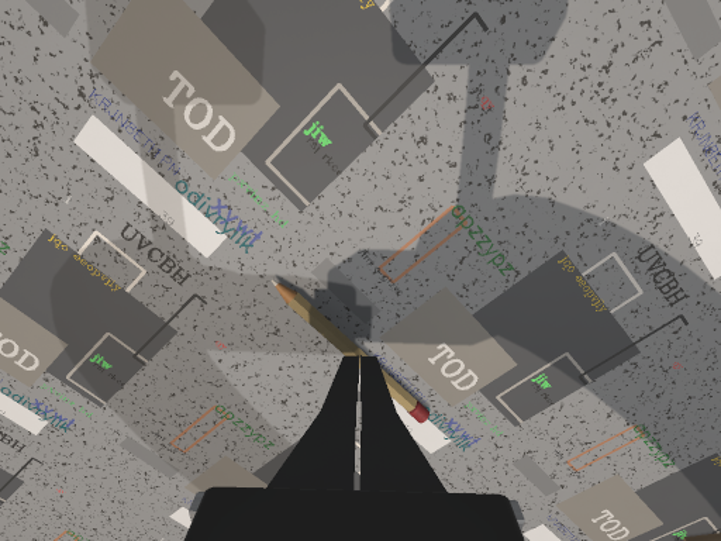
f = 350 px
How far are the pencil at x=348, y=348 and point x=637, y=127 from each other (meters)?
0.163 m
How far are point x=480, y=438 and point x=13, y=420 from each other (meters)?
0.292 m
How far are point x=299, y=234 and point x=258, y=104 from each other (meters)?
0.058 m
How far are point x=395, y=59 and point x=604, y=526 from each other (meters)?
0.321 m
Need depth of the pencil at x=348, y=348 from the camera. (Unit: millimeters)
184 mm
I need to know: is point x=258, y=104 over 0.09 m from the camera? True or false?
true
